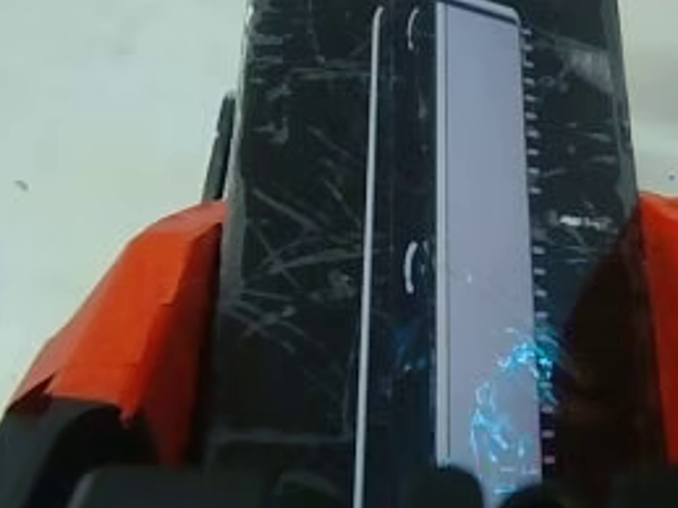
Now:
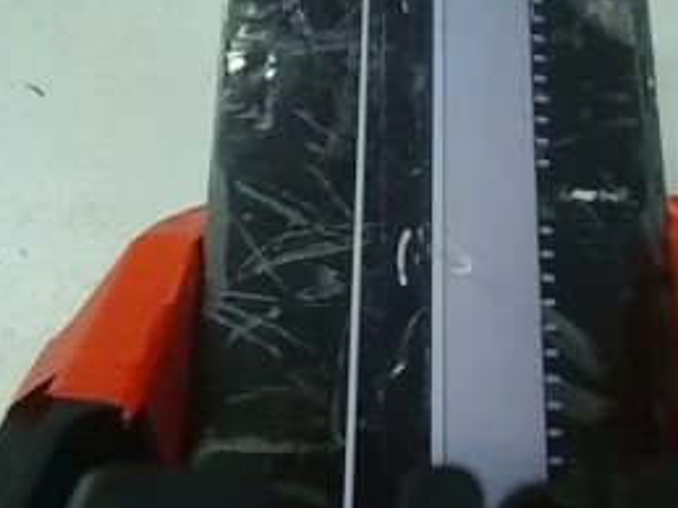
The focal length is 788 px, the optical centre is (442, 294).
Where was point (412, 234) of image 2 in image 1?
moved
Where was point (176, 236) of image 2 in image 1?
on the gripper
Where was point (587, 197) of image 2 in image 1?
moved
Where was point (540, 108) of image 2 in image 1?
moved
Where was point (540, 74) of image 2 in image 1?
moved
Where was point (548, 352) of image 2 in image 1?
moved
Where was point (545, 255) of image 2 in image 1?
moved
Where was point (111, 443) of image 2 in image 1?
on the gripper
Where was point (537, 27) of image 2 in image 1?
moved
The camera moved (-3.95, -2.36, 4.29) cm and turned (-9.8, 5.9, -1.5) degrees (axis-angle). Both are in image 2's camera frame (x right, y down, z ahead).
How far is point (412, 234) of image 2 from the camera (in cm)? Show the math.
Match in image 1: it moved, so can't triangulate
Estimated depth: about 10.8 cm
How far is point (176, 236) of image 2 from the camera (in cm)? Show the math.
Match in image 1: it moves with the camera, so can't triangulate
Estimated depth: about 10.8 cm
